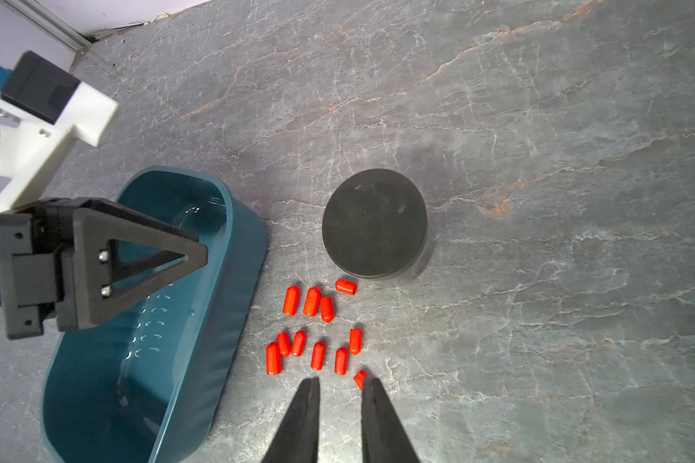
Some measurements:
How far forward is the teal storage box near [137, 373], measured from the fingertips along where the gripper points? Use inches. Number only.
6
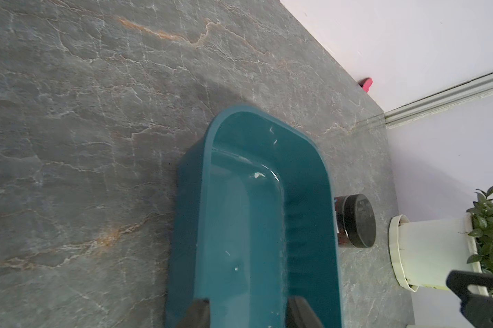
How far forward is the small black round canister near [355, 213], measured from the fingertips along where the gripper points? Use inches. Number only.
7
